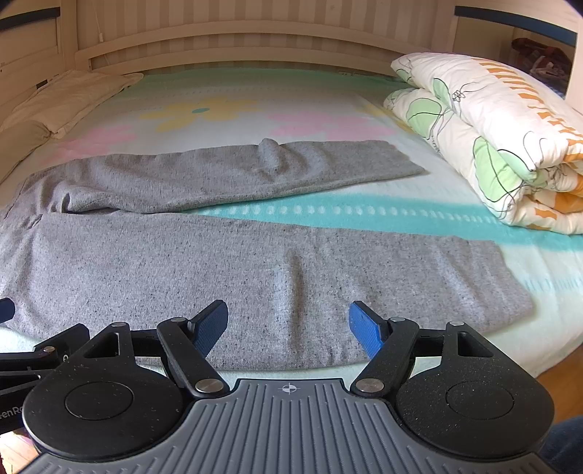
From where the picture was taken, the spot at x=261, y=372 is about 203 mm away.
The spot at x=283, y=48 has a depth from the camera of 1056 mm.
The spot at x=207, y=48 appears at a camera distance of 1008 mm.
When the spot at x=258, y=226 and the spot at x=445, y=106 are compared by distance to the camera, the closer is the spot at x=258, y=226.
The distance between the lens and the spot at x=468, y=198 is 427 mm.
In this image, the depth of the spot at x=281, y=271 is roughly 275 mm.
